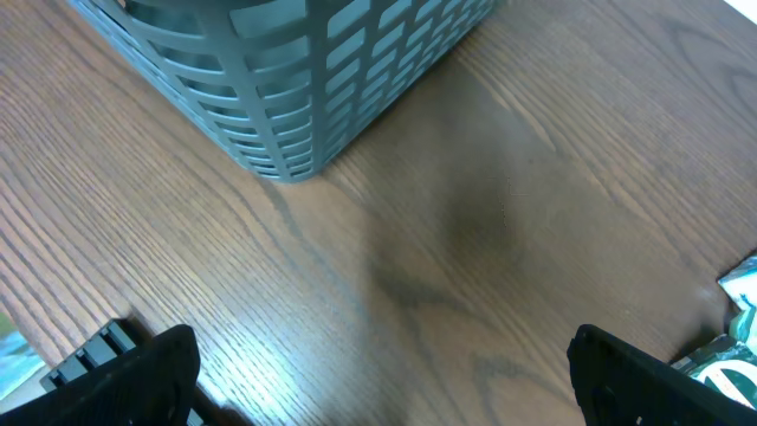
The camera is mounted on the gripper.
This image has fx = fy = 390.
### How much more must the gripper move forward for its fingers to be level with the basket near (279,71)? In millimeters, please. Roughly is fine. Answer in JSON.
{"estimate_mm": 96}

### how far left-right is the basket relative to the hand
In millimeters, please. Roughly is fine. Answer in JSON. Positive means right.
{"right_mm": -41}

